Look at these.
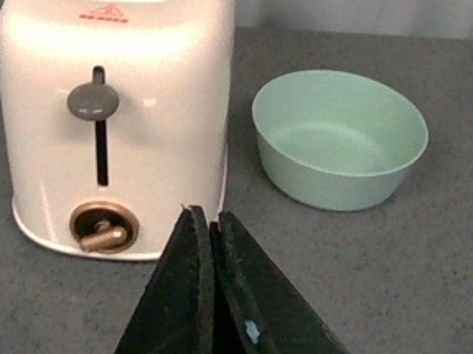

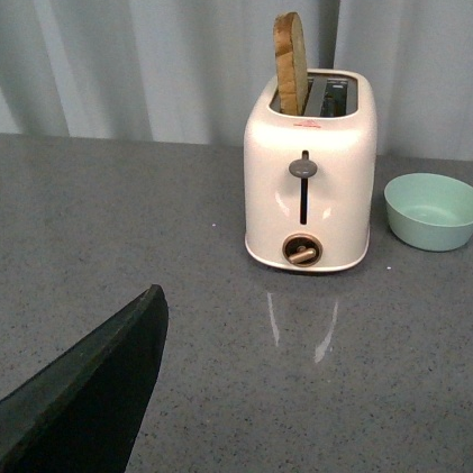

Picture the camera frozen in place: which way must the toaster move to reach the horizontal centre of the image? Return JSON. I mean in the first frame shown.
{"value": "right"}
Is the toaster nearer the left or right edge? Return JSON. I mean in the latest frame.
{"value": "right"}
